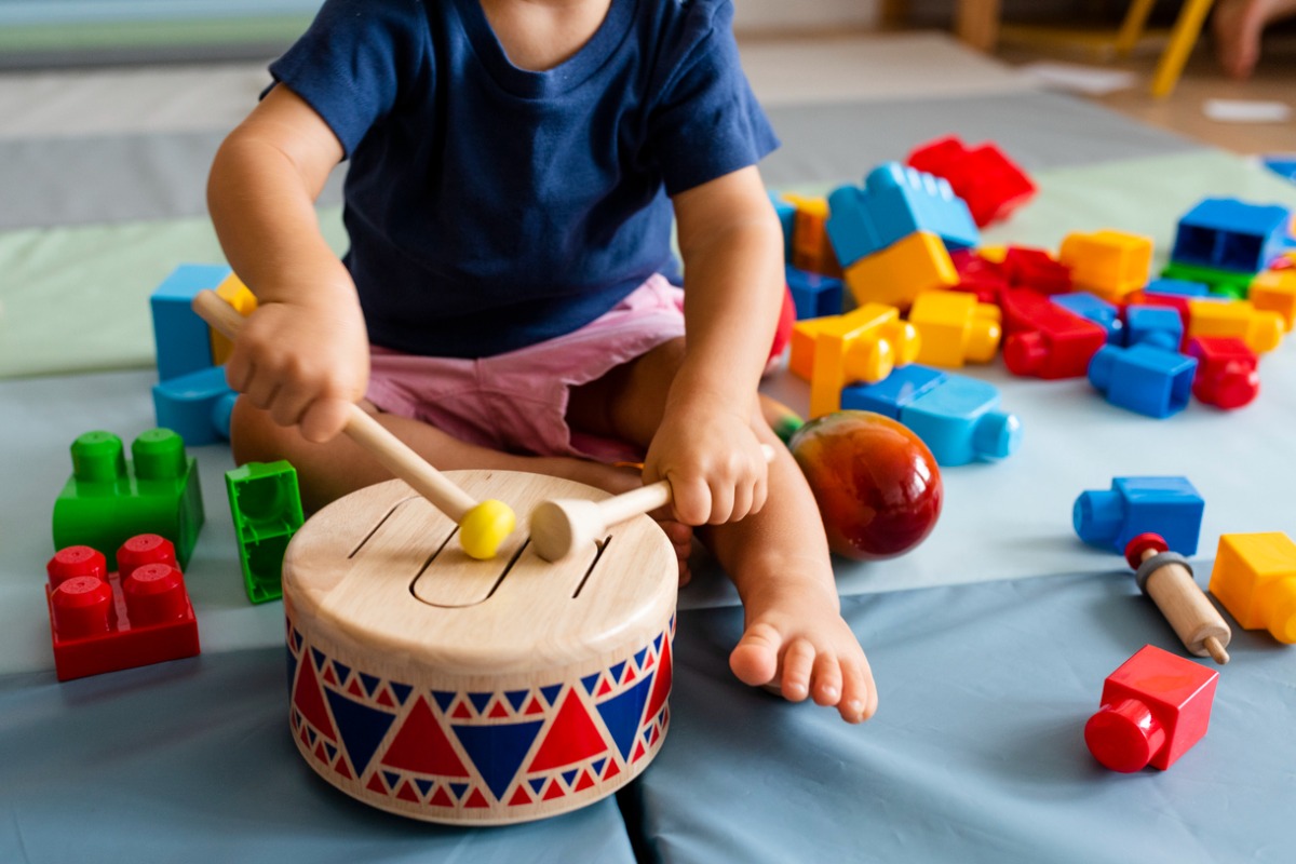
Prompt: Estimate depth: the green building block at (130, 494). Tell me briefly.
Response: Roughly 99.9 centimeters.

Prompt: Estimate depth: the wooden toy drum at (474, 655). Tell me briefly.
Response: Roughly 79.3 centimeters.

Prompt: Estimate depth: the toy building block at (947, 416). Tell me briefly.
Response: Roughly 112.6 centimeters.

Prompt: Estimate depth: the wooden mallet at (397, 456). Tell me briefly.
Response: Roughly 84.6 centimeters.

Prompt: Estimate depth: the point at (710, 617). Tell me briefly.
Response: Roughly 97.2 centimeters.

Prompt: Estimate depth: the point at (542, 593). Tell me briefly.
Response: Roughly 82.9 centimeters.

